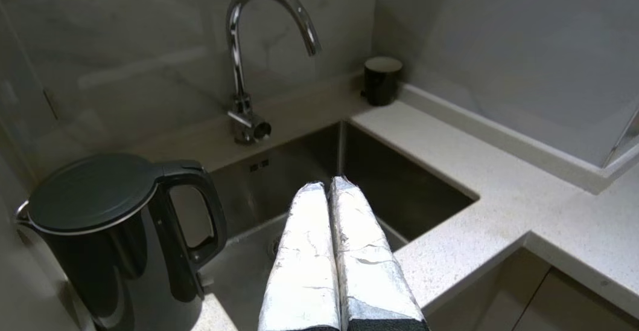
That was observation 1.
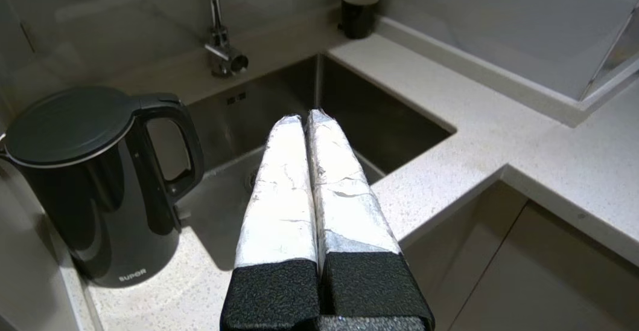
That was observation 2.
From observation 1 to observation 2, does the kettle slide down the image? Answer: No
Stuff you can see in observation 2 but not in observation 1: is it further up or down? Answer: Down
